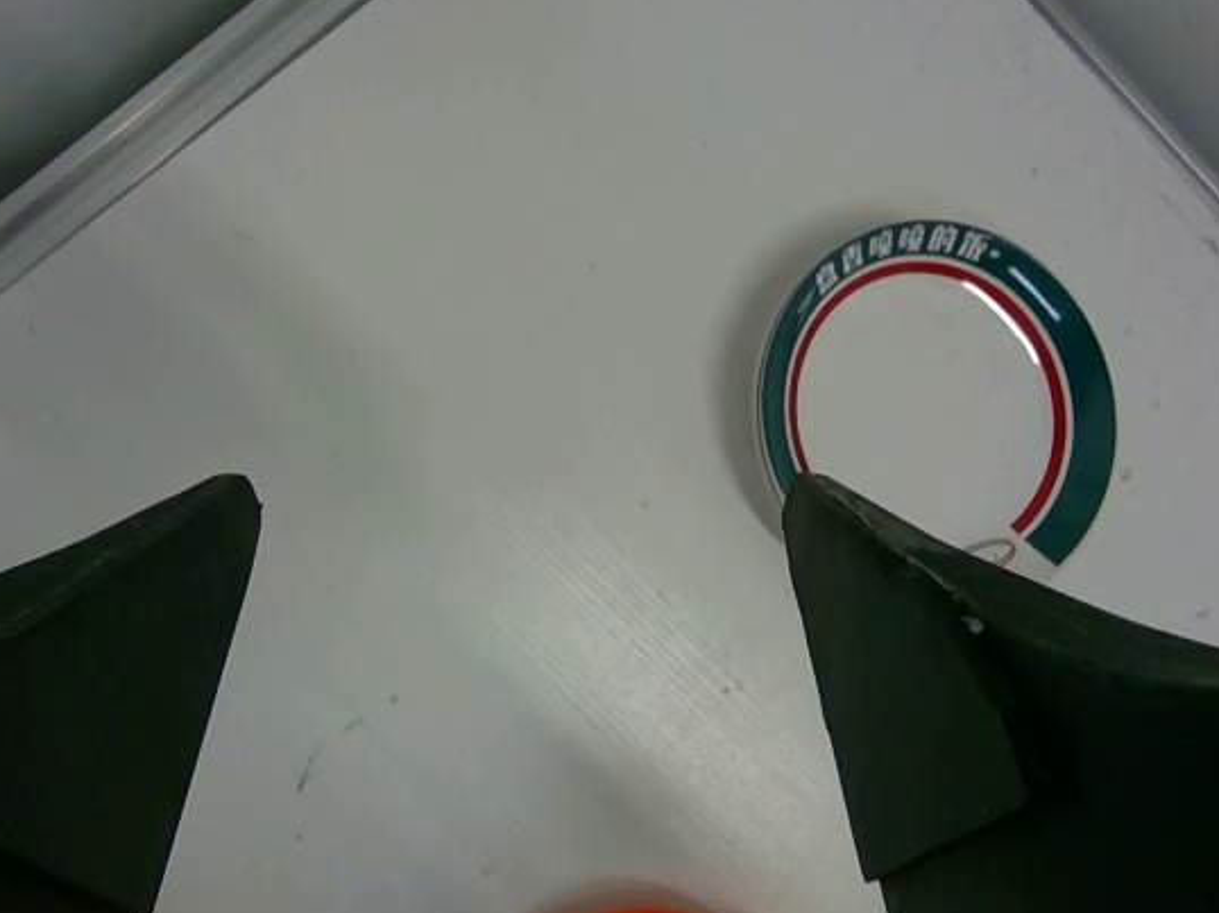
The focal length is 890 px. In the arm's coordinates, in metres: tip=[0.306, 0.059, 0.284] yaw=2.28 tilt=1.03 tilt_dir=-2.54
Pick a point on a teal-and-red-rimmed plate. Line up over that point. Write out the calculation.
Teal-and-red-rimmed plate: pixel (934, 372)
Where the gripper would land: (437, 512)
Error right in the image ≈ 0.256 m
Error up in the image ≈ 0.071 m
Image right, in the arm's axes = (cos(yaw), sin(yaw)) = (cos(2.28), sin(2.28)) = (-0.651, 0.759)
Image up, in the arm's axes = (-sin(yaw), cos(yaw)) = (-0.759, -0.651)
Move = error right · image right + error up · image up = 0.256 · (-0.651, 0.759) + 0.071 · (-0.759, -0.651) = (-0.221, 0.148) m
New position = tip + move = (0.306, 0.059) + (-0.221, 0.148) = (0.085, 0.207) m
Length of the move = √((-0.221)² + 0.148²) = 0.266 m
Lined up to begin with (within 0.02 m)? 0.266 ≥ 0.02, so no
